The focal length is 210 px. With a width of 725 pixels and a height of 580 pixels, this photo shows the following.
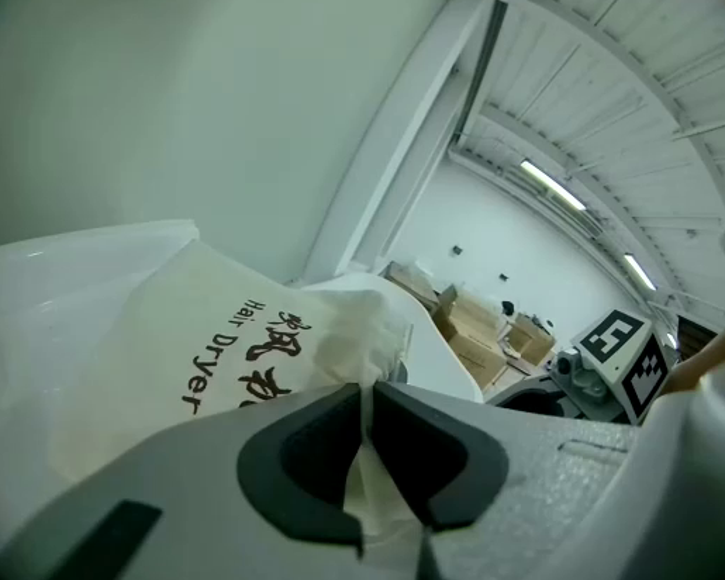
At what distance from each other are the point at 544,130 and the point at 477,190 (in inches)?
69.43

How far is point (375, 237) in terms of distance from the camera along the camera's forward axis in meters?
1.988

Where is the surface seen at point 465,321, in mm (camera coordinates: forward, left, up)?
(1791, -917, -293)

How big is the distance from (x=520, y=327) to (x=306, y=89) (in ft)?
10.933

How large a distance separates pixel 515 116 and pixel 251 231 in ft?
10.808

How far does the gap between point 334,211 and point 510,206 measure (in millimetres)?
4003

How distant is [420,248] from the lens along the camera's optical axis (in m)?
4.044

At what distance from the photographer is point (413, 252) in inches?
161.22

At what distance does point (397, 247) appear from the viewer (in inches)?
162.39

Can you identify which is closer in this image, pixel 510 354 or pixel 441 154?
pixel 510 354

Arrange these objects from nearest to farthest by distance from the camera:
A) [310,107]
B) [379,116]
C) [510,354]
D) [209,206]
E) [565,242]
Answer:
[209,206] → [310,107] → [379,116] → [510,354] → [565,242]

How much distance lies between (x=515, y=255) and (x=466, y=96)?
3.057 meters

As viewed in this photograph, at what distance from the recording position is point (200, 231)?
411 millimetres

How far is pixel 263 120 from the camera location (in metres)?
0.381

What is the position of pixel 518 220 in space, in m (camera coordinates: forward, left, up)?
(3.429, -3.030, 1.318)

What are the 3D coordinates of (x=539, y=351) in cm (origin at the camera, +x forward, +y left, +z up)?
(254.7, -259.5, -94.5)

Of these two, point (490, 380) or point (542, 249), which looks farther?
point (542, 249)

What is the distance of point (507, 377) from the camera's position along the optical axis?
2.120 metres

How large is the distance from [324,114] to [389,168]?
476mm

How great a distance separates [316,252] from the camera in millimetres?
1096

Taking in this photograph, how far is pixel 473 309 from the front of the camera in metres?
1.912

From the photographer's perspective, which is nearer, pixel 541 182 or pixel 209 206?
pixel 209 206

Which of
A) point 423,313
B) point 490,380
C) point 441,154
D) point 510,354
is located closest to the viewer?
point 423,313
